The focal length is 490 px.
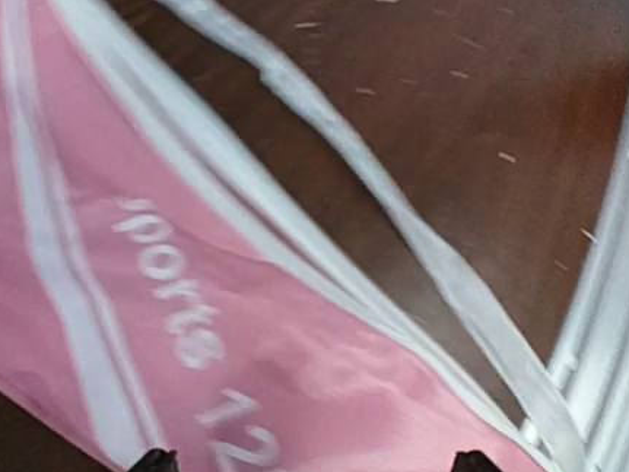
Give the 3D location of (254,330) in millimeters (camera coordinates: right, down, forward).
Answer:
(-23, 37, 189)

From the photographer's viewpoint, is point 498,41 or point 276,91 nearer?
point 276,91

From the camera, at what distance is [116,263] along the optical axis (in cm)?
18.3

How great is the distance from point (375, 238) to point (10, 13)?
0.691ft

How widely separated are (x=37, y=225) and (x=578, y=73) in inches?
13.45

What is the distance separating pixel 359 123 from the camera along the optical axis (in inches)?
9.22

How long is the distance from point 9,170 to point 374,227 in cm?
16.3

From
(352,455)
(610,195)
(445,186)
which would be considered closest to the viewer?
(352,455)

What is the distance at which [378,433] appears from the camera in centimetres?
18.9

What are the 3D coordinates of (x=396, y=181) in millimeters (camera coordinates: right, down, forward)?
(39, -25, 229)

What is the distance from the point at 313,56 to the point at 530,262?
0.154 metres

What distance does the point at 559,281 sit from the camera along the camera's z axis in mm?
237

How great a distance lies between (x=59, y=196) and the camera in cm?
18.4

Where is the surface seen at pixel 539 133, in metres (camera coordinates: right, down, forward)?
(0.134, -0.060, 0.267)

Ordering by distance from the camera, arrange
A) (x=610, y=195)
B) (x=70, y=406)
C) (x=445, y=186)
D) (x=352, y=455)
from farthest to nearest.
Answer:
(x=610, y=195) → (x=445, y=186) → (x=352, y=455) → (x=70, y=406)

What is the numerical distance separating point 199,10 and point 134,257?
0.441 ft

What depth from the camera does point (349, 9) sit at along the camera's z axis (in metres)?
0.259

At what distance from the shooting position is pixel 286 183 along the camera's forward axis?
8.43 inches

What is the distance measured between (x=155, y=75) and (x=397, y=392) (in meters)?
0.179

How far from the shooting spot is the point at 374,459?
0.185m

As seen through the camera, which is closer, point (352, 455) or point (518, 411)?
point (352, 455)

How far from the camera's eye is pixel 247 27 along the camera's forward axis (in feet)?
0.776

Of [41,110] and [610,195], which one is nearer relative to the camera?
[41,110]
